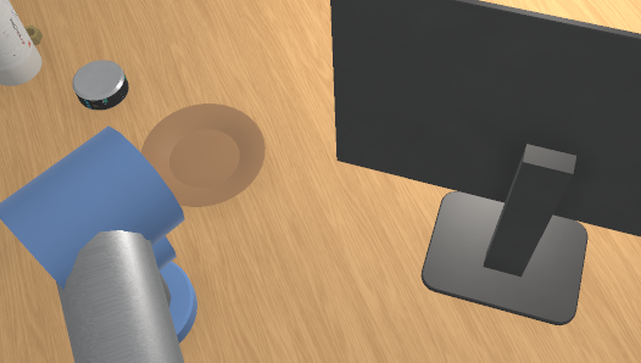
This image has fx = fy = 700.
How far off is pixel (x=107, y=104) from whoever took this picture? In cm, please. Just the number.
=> 116.3
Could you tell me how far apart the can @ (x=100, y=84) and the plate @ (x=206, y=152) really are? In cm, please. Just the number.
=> 21.5
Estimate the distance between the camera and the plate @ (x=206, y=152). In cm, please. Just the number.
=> 111.7
